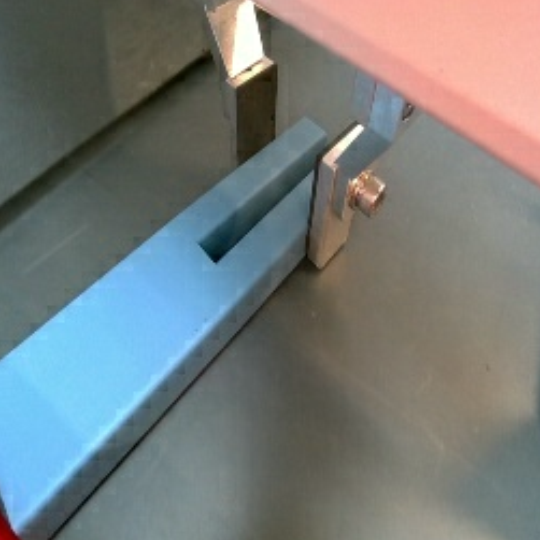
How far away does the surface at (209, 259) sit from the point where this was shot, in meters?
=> 0.118 meters or so.
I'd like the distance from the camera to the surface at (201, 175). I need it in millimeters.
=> I'd say 167 millimeters.
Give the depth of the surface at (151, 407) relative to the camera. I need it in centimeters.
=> The depth is 10.0 centimeters.
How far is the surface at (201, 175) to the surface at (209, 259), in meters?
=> Best guess: 0.060 meters.
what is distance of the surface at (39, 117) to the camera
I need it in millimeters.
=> It's roughly 153 millimeters from the lens.
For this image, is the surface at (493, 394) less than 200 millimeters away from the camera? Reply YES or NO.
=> YES.
